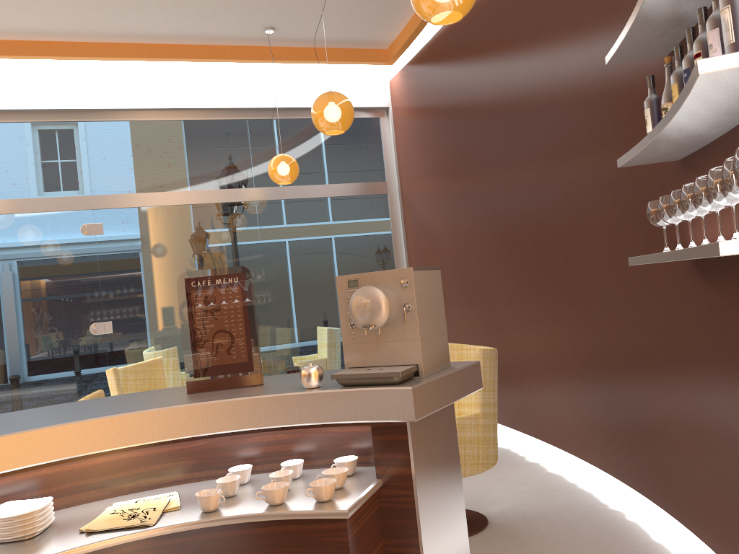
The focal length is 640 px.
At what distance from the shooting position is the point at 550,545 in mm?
3255

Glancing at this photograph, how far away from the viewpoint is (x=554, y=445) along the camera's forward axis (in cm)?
474

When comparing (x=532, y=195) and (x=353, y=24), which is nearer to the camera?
(x=532, y=195)

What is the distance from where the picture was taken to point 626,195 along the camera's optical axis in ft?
11.0

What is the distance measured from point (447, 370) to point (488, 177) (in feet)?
11.9

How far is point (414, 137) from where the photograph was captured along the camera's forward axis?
22.7ft

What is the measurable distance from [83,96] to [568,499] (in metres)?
5.73

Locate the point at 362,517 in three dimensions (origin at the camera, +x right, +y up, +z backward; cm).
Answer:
(-2, -67, -178)

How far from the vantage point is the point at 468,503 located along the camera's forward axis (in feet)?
13.2

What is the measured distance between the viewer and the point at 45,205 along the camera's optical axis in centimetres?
630

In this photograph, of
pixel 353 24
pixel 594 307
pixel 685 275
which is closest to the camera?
pixel 685 275

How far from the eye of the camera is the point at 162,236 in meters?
6.65

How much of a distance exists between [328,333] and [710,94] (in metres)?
5.76

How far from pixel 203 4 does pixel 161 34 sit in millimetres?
743

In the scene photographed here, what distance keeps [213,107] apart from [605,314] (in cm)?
474

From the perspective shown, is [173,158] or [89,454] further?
[173,158]

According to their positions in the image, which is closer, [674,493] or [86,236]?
[674,493]

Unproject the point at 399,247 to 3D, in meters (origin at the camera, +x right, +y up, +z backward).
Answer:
(0.35, 0.35, -7.46)

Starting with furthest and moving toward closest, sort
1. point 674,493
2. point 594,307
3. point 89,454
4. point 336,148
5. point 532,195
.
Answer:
point 336,148 > point 532,195 > point 594,307 > point 674,493 > point 89,454

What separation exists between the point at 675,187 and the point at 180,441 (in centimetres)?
226

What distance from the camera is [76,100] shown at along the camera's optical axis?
6373 millimetres

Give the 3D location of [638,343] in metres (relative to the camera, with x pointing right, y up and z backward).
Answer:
(1.43, -0.36, -3.40)

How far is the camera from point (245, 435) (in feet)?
6.93
